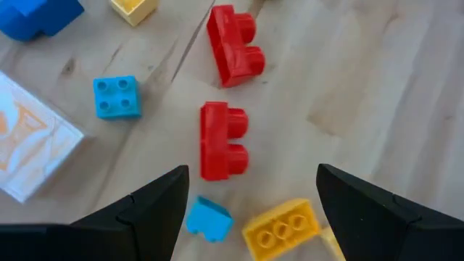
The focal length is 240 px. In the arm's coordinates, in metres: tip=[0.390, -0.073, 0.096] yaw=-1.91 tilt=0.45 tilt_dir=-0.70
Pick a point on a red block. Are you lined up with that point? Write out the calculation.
Red block: pixel (222, 141)
Where the gripper would land: (230, 164)
Gap right in the picture ≈ -0.006 m
Gap up in the picture ≈ 0.018 m
Picture right, in the arm's axes = (cos(yaw), sin(yaw)) = (cos(-1.91), sin(-1.91)) = (-0.333, -0.943)
Picture up, in the arm's axes = (-sin(yaw), cos(yaw)) = (0.943, -0.333)
Move = gap right · picture right + gap up · picture up = -0.006 · (-0.333, -0.943) + 0.018 · (0.943, -0.333) = (0.019, 0.000) m
Target = tip + move = (0.390, -0.073) + (0.019, 0.000) = (0.409, -0.073) m
Distance to move = √(0.019² + 0.000²) = 0.019 m
Lined up (within 0.02 m)? 0.019 < 0.02, so yes
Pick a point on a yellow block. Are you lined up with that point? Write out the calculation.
Yellow block: pixel (281, 228)
Where the gripper would land: (230, 164)
Gap right in the picture ≈ 0.047 m
Gap up in the picture ≈ -0.058 m
Picture right, in the arm's axes = (cos(yaw), sin(yaw)) = (cos(-1.91), sin(-1.91)) = (-0.333, -0.943)
Picture up, in the arm's axes = (-sin(yaw), cos(yaw)) = (0.943, -0.333)
Move = gap right · picture right + gap up · picture up = 0.047 · (-0.333, -0.943) + (-0.058) · (0.943, -0.333) = (-0.070, -0.025) m
Target = tip + move = (0.390, -0.073) + (-0.070, -0.025) = (0.320, -0.098) m
Distance to move = √((-0.070)² + (-0.025)²) = 0.074 m
Lined up (within 0.02 m)? 0.074 ≥ 0.02, so no
